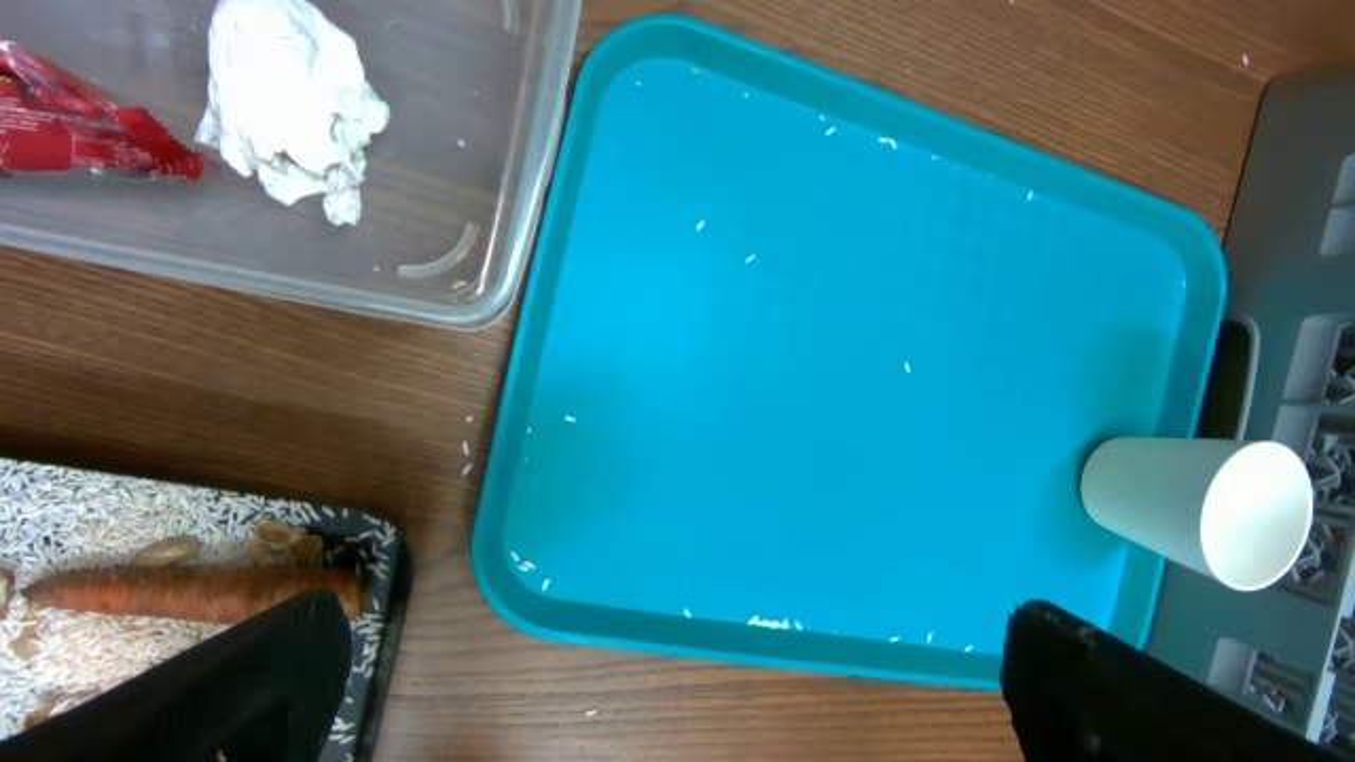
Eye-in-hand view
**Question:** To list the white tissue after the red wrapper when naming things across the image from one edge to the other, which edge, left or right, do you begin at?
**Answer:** Left.

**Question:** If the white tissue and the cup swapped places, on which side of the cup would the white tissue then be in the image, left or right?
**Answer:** Right.

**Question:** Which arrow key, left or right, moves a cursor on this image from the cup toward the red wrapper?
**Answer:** Left.

